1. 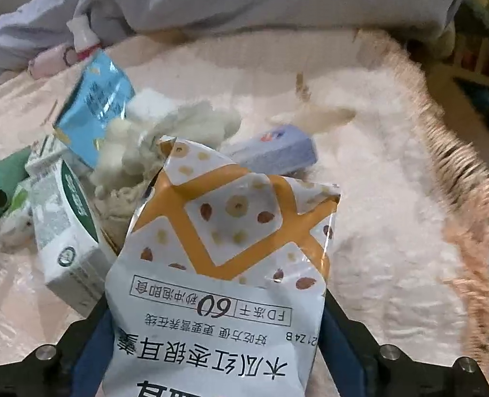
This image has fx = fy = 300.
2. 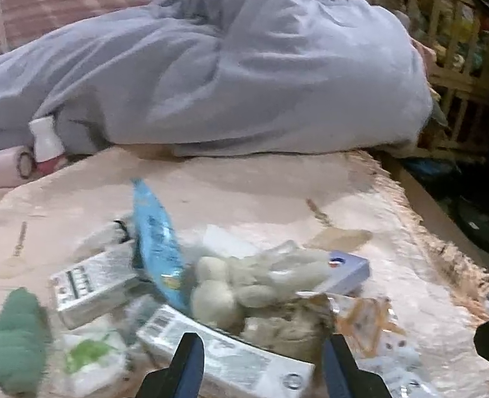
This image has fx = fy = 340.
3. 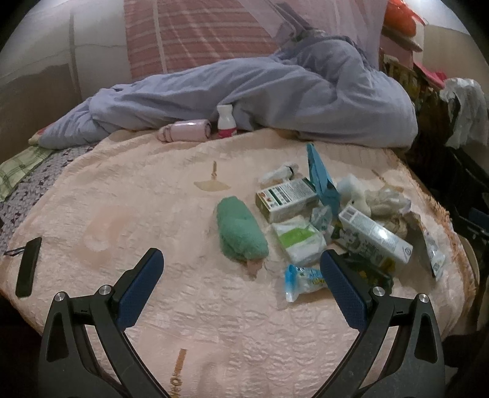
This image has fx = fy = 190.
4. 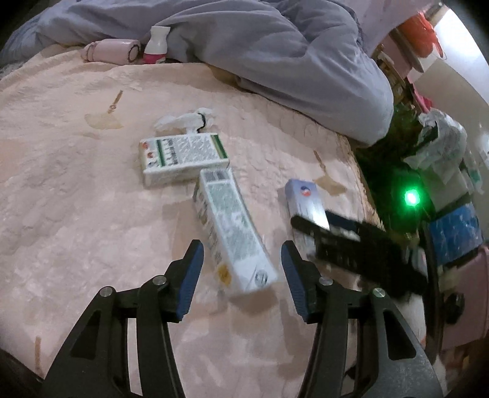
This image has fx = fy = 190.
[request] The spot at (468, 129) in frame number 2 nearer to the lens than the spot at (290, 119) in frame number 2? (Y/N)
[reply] N.
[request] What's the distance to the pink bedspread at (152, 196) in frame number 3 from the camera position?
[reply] Roughly 13.5 in.
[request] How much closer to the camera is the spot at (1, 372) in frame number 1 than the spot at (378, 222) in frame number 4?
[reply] 9.5 in.
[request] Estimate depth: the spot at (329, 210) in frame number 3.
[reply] Roughly 10.3 in.
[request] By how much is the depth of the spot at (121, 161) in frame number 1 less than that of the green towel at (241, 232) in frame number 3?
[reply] 1.6 in.
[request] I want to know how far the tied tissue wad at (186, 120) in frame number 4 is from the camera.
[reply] Roughly 9.2 in.
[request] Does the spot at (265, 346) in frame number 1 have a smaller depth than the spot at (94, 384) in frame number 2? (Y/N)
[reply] Y.
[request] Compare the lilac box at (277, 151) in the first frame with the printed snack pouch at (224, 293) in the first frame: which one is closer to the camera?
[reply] The printed snack pouch.
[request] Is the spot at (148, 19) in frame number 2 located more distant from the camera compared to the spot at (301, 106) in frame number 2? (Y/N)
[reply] Y.
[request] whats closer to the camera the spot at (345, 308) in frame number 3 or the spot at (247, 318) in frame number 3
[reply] The spot at (345, 308) in frame number 3.
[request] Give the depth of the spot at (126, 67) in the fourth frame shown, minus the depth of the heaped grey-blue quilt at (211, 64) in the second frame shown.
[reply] -6.3 in.
